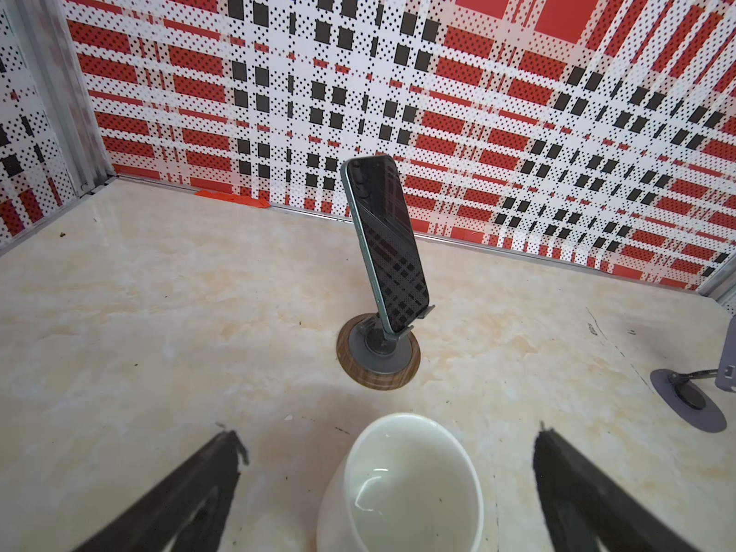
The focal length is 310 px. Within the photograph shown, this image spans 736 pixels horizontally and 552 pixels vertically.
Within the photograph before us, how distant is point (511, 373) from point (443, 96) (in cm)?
38.1

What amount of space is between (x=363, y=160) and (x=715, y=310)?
0.755 m

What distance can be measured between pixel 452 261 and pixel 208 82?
443 mm

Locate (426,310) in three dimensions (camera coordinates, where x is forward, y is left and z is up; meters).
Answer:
(0.311, -0.060, -0.032)

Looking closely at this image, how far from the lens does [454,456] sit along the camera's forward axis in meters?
0.191

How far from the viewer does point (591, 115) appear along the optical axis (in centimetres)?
46.9

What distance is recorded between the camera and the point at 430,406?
1.016 ft

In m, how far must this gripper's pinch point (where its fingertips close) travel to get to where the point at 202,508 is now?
0.050

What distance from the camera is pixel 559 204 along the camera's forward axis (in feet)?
1.865

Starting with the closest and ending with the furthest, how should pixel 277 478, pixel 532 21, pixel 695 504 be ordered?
1. pixel 277 478
2. pixel 695 504
3. pixel 532 21

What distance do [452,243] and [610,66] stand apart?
1.105 ft

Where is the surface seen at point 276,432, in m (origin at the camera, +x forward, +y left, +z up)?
(0.266, 0.076, -0.123)

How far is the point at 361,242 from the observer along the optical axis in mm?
258

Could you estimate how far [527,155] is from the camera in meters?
0.514

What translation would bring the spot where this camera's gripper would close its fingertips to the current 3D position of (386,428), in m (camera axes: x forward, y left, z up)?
(0.098, -0.007, -0.040)

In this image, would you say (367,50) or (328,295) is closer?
(328,295)

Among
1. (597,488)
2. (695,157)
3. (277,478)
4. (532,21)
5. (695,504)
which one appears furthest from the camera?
(695,157)

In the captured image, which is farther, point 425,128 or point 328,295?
point 425,128

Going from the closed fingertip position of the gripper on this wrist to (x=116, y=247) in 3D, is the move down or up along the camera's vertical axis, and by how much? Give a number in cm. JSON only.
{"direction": "up", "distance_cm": 8.1}

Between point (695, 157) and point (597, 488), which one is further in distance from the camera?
point (695, 157)

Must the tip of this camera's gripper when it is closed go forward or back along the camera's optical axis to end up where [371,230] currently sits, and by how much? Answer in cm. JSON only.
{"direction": "forward", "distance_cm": 16.5}

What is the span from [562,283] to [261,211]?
52.2cm

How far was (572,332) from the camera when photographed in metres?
0.434

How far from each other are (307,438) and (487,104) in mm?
488

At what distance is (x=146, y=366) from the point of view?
0.287 meters

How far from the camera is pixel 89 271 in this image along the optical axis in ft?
1.152

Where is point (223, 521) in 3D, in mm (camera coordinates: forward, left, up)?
(91, 41, -65)
